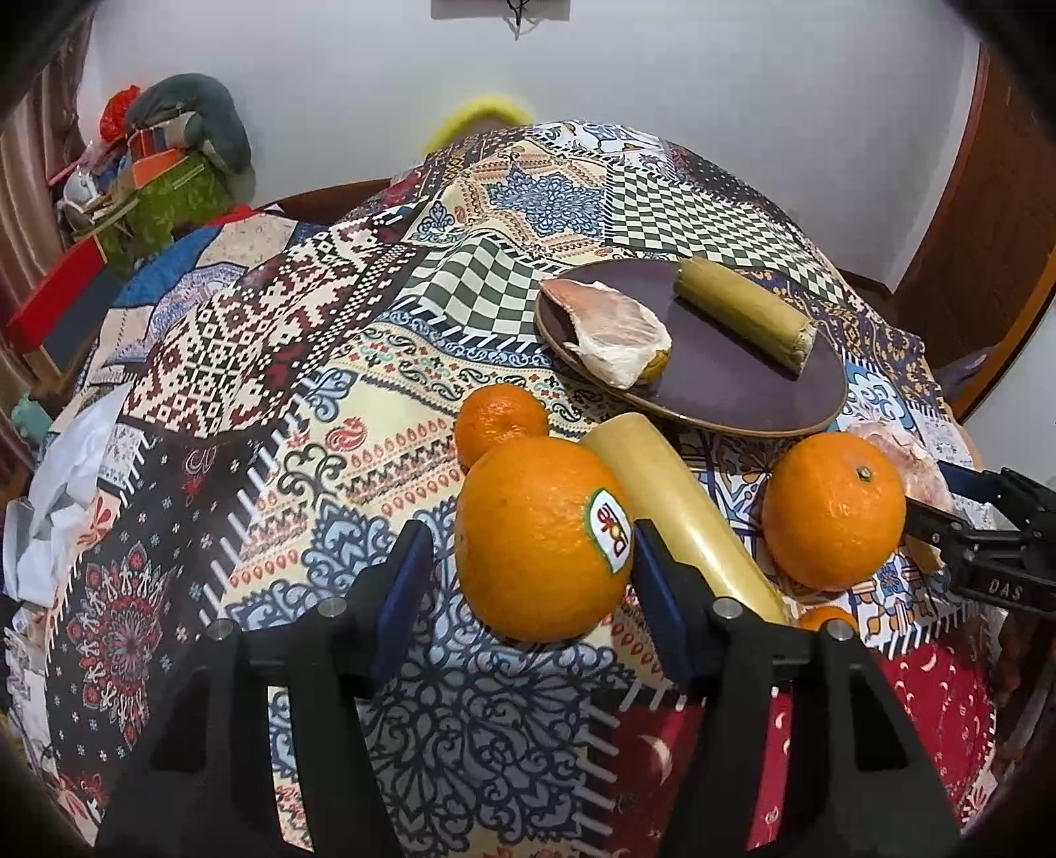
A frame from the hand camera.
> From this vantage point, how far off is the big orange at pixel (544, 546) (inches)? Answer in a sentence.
The distance from the camera to the big orange at pixel (544, 546) is 3.6 inches.
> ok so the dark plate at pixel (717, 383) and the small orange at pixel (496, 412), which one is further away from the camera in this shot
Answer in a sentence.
Between the small orange at pixel (496, 412) and the dark plate at pixel (717, 383), the one that lies farther from the camera is the dark plate.
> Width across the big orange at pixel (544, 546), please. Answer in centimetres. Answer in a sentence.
Measured across, the big orange at pixel (544, 546) comes to 4.7 centimetres.
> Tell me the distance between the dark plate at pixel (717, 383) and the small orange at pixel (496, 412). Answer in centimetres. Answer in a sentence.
A straight line from the dark plate at pixel (717, 383) to the small orange at pixel (496, 412) would be 12.7 centimetres long.
